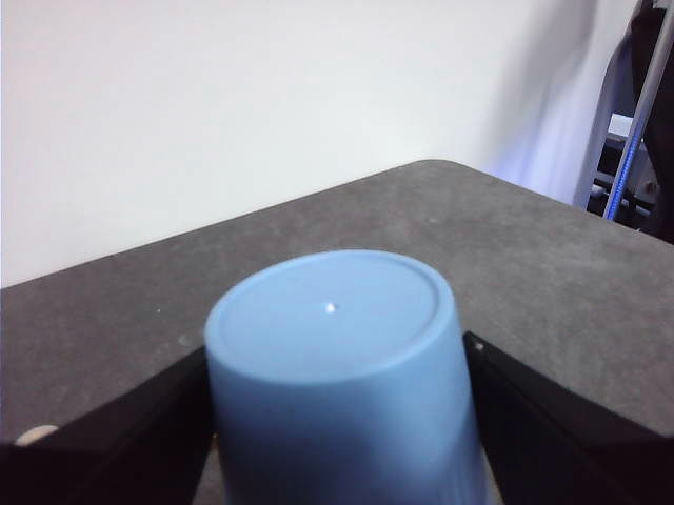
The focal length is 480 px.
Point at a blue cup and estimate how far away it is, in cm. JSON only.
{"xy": [338, 370], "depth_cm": 8.7}
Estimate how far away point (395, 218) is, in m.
0.662
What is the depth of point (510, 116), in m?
0.940
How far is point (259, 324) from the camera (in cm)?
10.0
